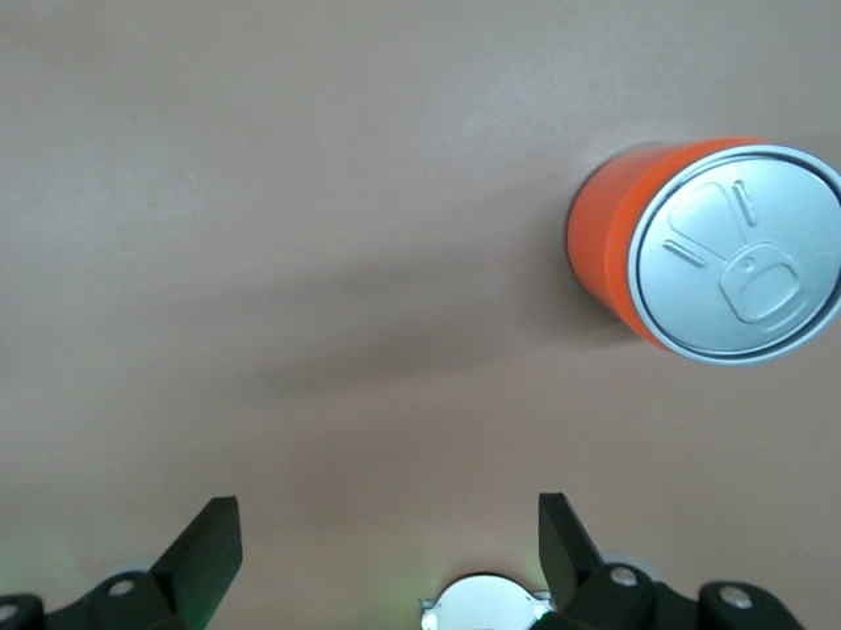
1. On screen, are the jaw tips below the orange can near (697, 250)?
Yes.
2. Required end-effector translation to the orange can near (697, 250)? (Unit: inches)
8.4 inches right, 3.3 inches up and 8.5 inches forward, gripper frame.
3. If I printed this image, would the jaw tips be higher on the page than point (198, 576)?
Yes.
